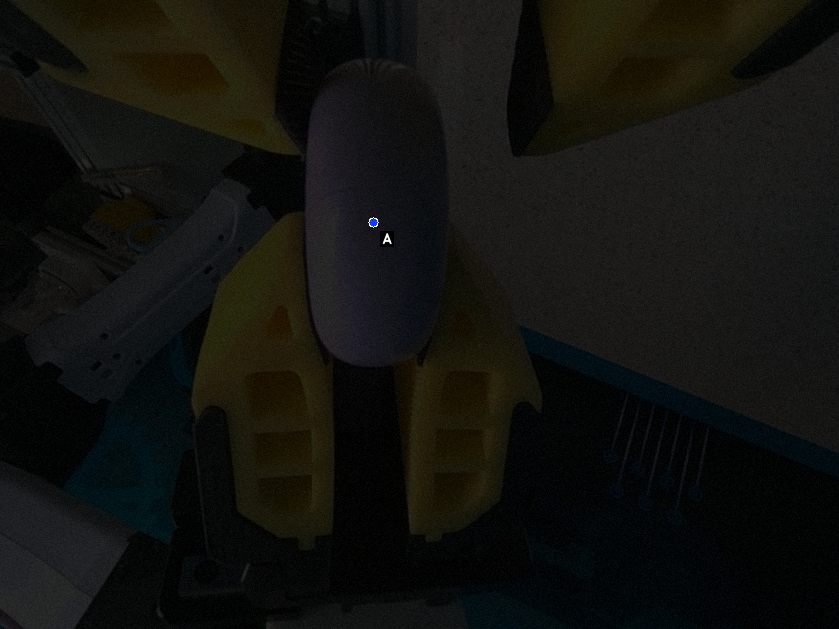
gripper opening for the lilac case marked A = 0.021 m
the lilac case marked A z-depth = 0.069 m
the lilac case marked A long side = 0.046 m
